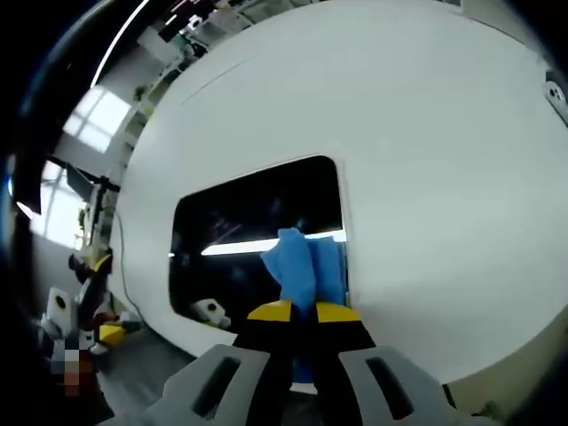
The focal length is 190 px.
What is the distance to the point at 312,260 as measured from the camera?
0.116m

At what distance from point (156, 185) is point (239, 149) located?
0.795 feet

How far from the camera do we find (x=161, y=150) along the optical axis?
36.1 centimetres

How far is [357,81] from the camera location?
174mm

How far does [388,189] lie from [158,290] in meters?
0.335

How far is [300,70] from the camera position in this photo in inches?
8.75

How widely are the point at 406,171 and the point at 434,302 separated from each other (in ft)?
0.340

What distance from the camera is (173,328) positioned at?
191 mm

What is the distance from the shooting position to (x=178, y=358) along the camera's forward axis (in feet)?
0.564

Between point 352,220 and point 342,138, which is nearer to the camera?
point 352,220

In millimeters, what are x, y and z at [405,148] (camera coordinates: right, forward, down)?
(95, 133, -59)

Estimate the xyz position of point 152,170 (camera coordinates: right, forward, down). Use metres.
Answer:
(-0.351, 0.354, -0.115)

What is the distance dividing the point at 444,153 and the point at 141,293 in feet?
1.620

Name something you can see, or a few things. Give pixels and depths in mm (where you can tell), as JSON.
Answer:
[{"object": "dark rectangular mirror", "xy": [257, 231]}, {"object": "white table", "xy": [444, 160], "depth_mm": 116}, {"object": "blue cleaning cloth", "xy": [306, 266], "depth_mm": 110}]

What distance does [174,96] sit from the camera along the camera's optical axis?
53.9 centimetres

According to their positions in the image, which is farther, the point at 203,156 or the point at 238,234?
the point at 203,156

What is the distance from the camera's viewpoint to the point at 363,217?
0.135 metres

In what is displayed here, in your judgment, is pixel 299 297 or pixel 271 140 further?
pixel 271 140
